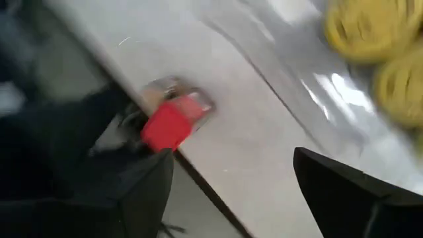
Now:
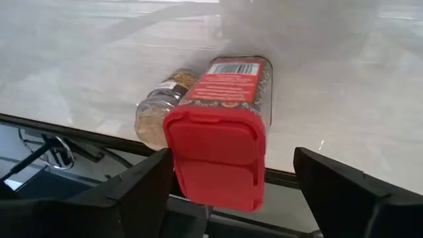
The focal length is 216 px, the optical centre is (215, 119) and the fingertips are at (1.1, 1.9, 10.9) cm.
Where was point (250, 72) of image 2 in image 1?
[202, 107]
